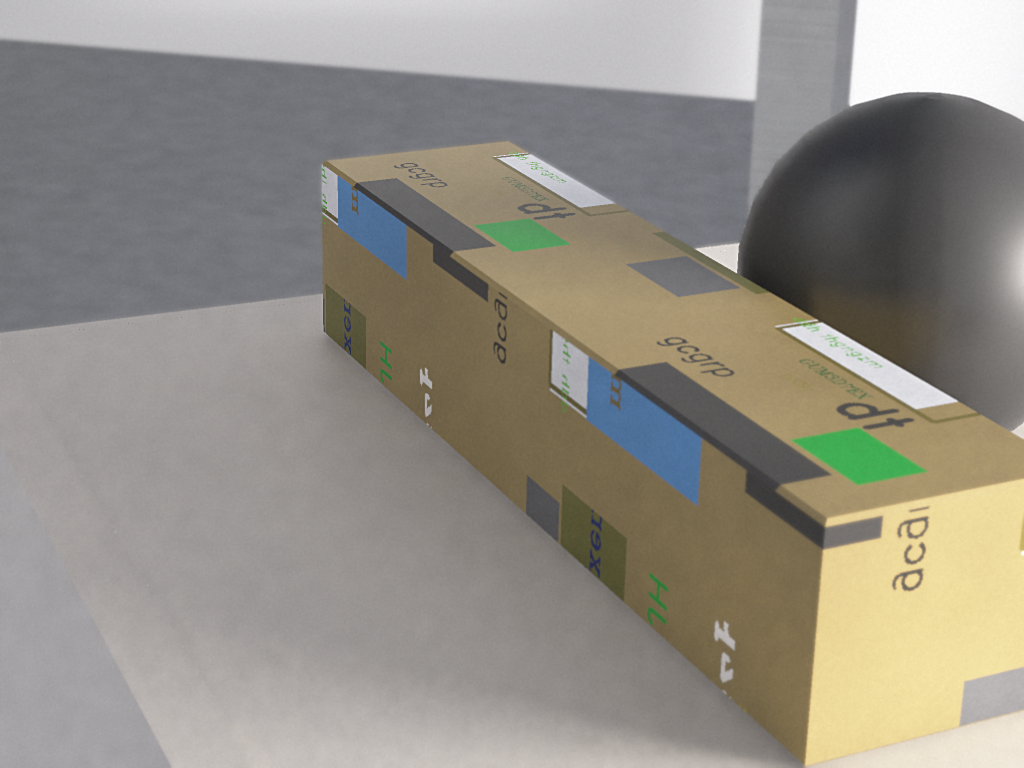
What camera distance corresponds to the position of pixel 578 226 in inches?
15.78

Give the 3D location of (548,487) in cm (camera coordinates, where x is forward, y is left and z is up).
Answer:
(36.1, -0.6, -1.8)

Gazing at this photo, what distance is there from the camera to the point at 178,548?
358 millimetres

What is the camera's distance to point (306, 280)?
3830mm

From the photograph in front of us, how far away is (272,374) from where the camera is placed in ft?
1.416

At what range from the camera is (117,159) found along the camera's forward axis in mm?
4527

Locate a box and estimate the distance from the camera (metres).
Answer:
[693,443], 0.313 metres

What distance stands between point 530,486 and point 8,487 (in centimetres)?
9.9

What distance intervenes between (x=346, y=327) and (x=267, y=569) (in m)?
0.098

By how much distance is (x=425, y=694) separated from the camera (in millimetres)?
315

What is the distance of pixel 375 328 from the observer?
0.425 metres

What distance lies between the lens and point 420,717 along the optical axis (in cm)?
30.9

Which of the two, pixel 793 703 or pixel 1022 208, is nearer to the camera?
pixel 793 703

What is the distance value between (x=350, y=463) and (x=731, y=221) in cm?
386.3

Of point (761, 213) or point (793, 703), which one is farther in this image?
point (761, 213)

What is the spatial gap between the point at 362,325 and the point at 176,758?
15.0cm

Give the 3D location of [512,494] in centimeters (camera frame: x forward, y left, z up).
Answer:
(37.5, 0.0, -1.9)

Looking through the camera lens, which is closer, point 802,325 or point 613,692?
point 613,692
